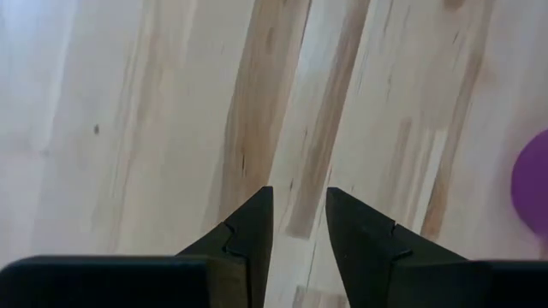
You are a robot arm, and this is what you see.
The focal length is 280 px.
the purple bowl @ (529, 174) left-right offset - Right by 7 inches
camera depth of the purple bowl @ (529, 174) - 9 inches
